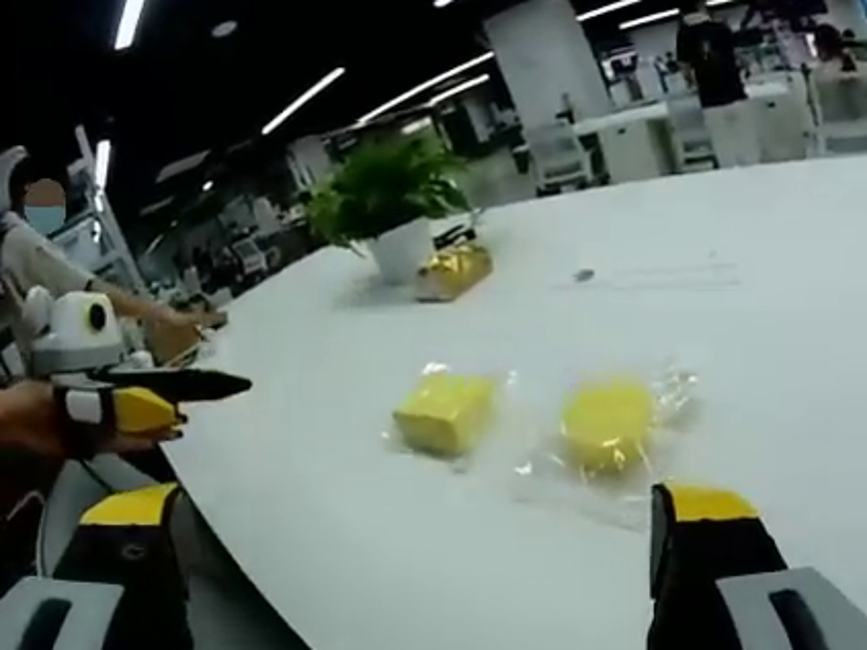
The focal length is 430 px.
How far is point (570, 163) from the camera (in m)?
3.253
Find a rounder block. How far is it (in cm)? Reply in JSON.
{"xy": [607, 423], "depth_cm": 29.7}
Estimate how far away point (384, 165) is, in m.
0.889
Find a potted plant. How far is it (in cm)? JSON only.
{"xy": [384, 195], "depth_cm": 88.4}
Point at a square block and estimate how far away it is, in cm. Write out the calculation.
Pixel: (445, 411)
Endpoints: (401, 408), (488, 419)
Apparent size = √((488 − 401)² + (419 − 408)²) = 88 px
True size ≈ 8.7 cm
Depth = focal length × true size / apparent size = 430 × 8.7 / 88 = 42.5 cm
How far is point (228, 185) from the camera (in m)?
5.536
